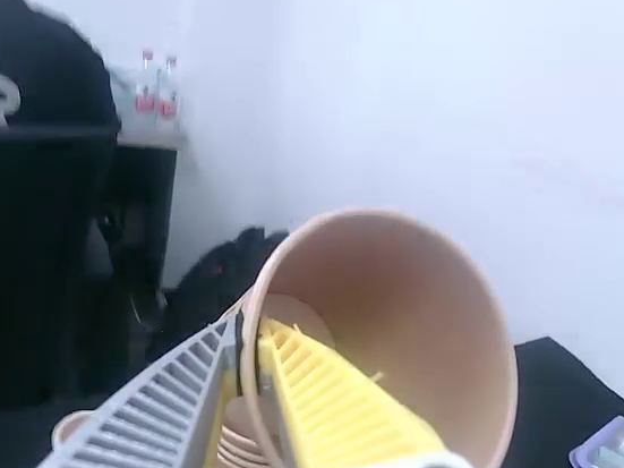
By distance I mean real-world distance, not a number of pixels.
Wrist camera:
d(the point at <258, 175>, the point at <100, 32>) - 55.5 cm
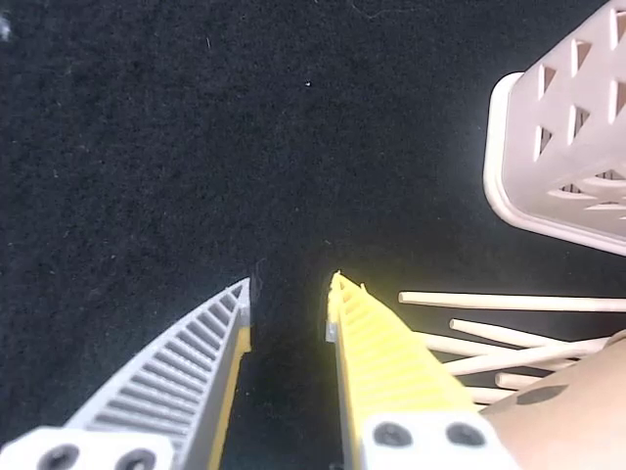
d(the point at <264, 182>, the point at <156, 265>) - 4.8 cm
